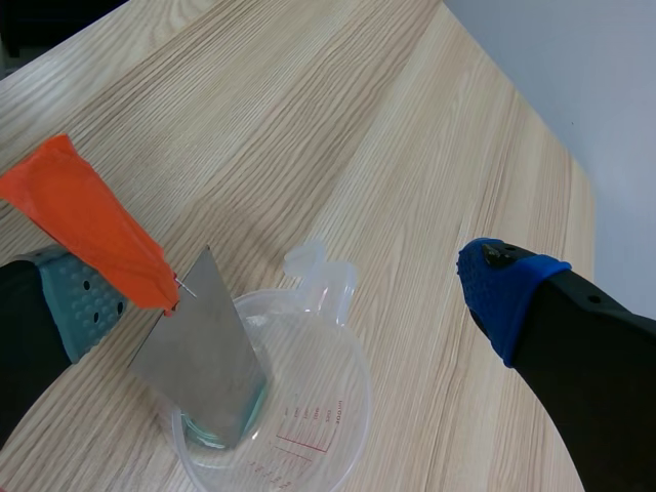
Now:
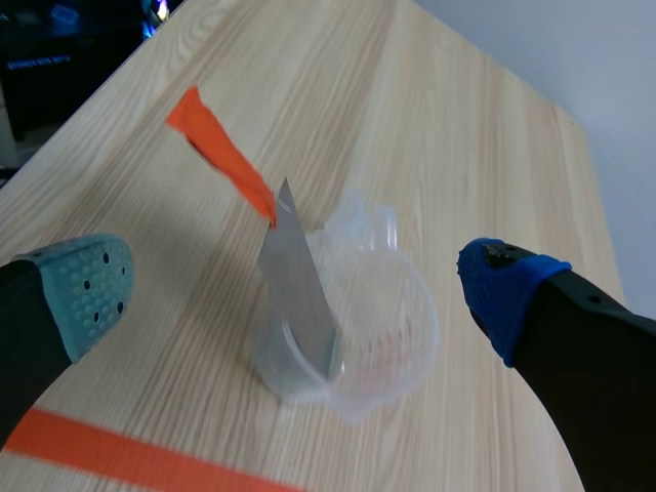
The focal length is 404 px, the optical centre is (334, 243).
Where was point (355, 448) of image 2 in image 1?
out of view
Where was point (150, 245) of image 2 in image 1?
hidden
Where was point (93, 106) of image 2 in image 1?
[46, 64]
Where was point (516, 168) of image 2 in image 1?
[515, 222]
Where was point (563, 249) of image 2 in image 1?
hidden
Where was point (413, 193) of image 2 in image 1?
[397, 232]
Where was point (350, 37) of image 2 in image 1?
[373, 41]
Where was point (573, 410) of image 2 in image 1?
on the gripper
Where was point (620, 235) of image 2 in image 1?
hidden
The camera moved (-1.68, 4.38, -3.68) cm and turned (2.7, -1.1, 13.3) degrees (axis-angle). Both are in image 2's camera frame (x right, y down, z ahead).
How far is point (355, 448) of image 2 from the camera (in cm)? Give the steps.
Same point in image 1: out of view, so can't triangulate
Depth by eye: about 26.0 cm
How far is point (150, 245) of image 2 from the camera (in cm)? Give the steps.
Same point in image 1: hidden, so can't triangulate
Depth by eye: about 26.0 cm
